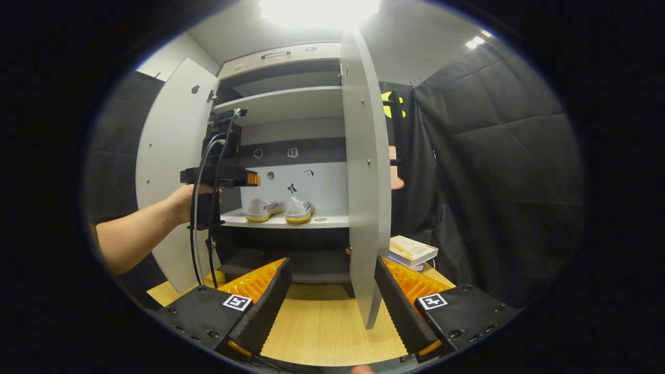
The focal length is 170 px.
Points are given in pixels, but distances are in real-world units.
| the point at 370,88–the point at 226,111 distance | 55 centimeters. |
| the point at 438,191 camera range | 94 centimeters. |
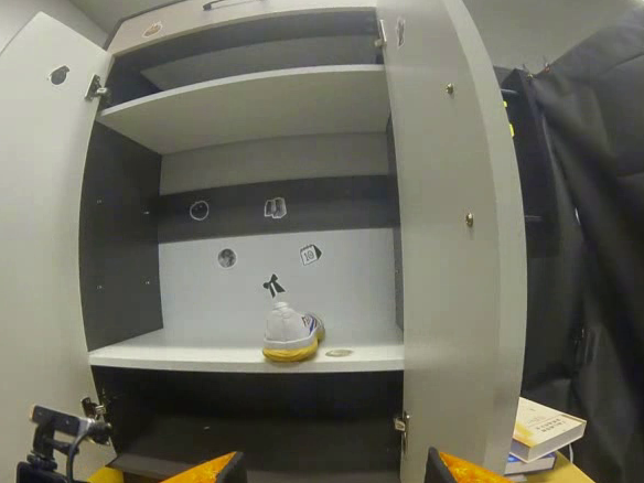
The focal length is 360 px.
| the point at 272,110–the point at 623,317 distance | 98 centimeters. |
| the point at 623,317 camera range | 65 centimeters. |
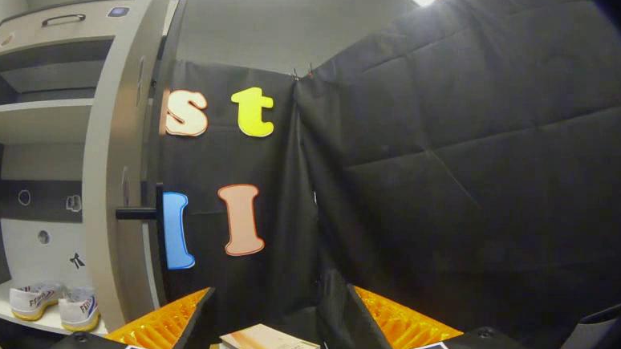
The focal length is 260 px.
| the point at 470,296–the point at 393,176 distance | 44 centimeters. |
| the point at 319,340 camera range | 91 centimeters. |
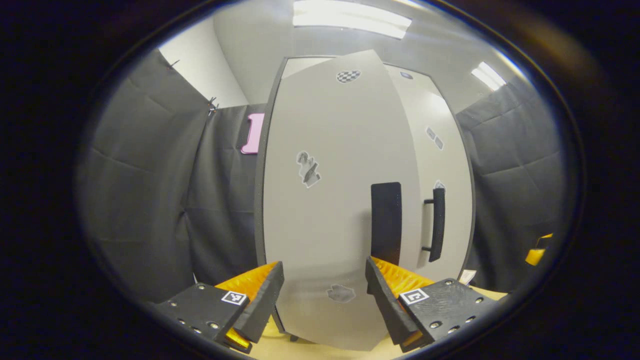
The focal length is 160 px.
| the point at 195,207–the point at 189,218 distance | 10 centimeters. |
| the point at 221,151 camera range | 86 centimeters. |
